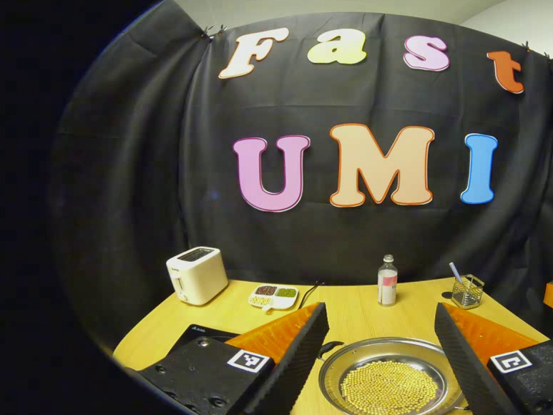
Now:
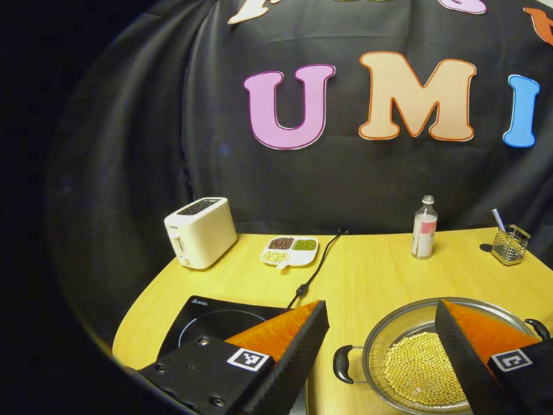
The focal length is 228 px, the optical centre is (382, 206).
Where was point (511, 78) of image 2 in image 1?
[468, 137]
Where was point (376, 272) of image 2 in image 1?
[345, 318]
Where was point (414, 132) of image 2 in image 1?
[378, 199]
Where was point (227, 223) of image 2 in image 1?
[219, 270]
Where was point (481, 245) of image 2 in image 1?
[443, 293]
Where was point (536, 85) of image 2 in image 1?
[494, 140]
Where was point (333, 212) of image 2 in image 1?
[310, 266]
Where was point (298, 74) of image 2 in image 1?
[279, 143]
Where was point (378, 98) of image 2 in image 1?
[346, 169]
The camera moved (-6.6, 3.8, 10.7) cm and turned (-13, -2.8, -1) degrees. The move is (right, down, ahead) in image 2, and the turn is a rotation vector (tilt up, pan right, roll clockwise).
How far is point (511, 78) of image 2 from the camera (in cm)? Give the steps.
Same point in image 1: (468, 137)
Lens distortion: too large to triangulate
Depth by eye: about 52.1 cm
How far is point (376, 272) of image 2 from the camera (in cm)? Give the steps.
Same point in image 1: (345, 318)
Lens distortion: too large to triangulate
Depth by eye: about 53.1 cm
